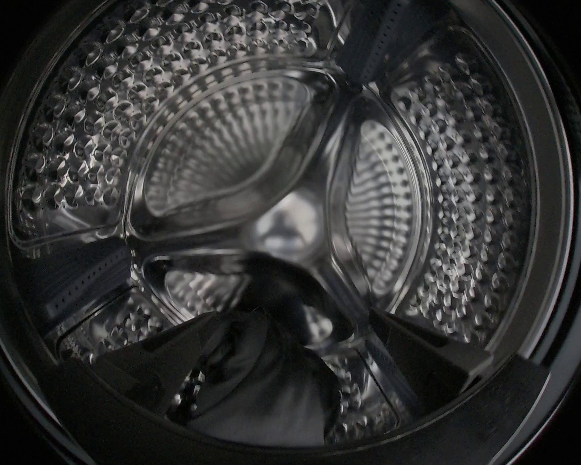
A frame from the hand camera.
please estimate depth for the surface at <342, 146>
about 18.4 cm
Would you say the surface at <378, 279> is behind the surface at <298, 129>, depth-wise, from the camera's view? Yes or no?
yes
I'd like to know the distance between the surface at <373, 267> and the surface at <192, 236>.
about 27.1 cm
